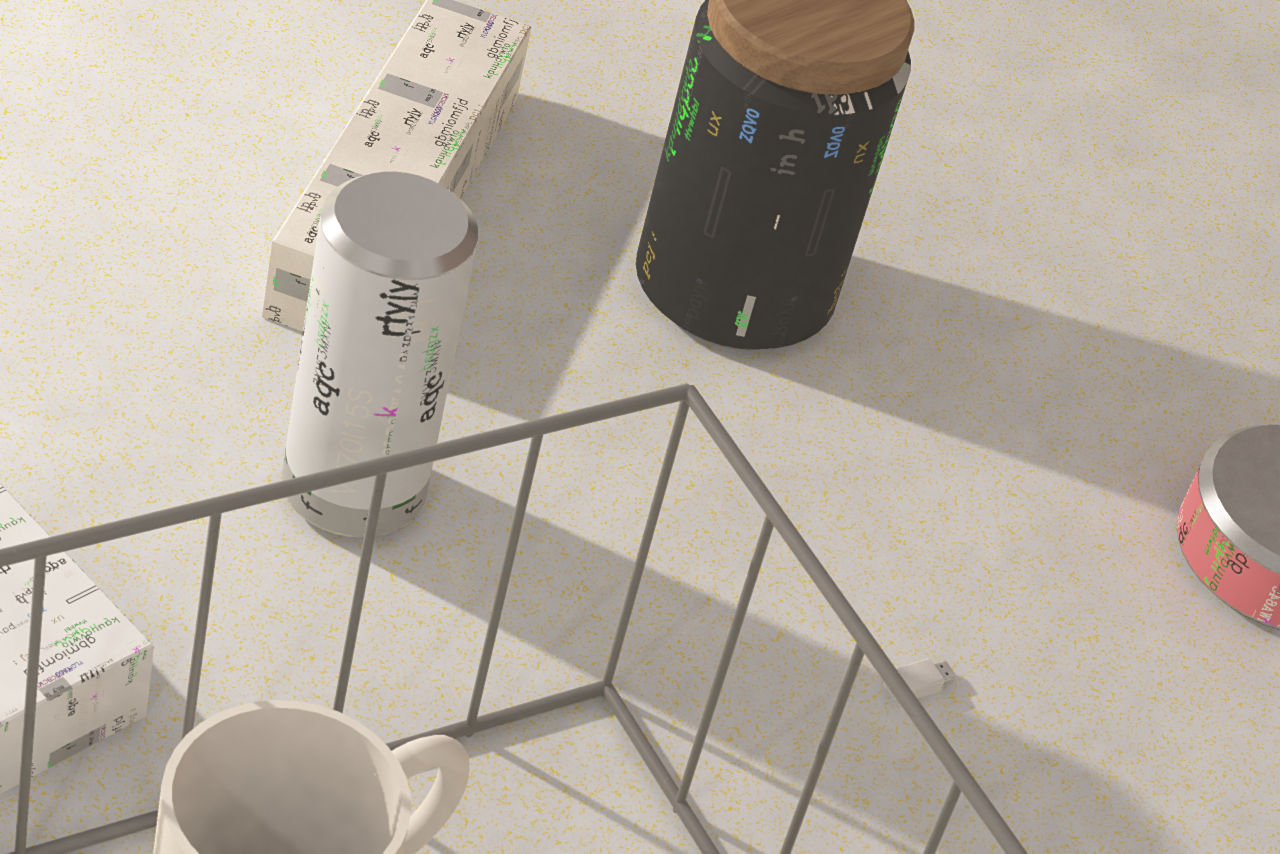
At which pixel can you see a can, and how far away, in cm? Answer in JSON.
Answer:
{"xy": [378, 343], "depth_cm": 98.3}

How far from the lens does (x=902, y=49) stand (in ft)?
3.551

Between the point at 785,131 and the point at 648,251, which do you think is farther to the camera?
the point at 648,251

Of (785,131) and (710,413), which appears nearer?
(710,413)

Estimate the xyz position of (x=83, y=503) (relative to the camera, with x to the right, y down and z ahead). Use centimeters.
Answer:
(-19.8, 2.7, 104.1)

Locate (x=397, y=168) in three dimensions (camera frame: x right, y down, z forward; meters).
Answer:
(-0.094, -0.101, 1.141)

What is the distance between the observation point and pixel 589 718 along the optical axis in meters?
1.014

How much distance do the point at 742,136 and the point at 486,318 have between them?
13.3 cm

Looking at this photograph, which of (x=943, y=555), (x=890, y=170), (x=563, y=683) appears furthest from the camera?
(x=890, y=170)

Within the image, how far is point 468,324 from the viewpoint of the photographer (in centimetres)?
114.6

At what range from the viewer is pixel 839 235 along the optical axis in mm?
1130

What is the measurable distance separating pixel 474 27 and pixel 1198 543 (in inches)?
14.38

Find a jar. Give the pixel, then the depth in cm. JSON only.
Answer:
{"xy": [771, 164], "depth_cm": 109.3}

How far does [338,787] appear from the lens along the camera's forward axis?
90.9 cm

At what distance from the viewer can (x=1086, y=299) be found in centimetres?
122.9

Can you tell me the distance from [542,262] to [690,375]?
8.1 cm

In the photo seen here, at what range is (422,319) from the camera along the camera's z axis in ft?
3.210

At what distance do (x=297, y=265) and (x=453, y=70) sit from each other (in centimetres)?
13.4

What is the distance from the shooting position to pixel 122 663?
0.946 m
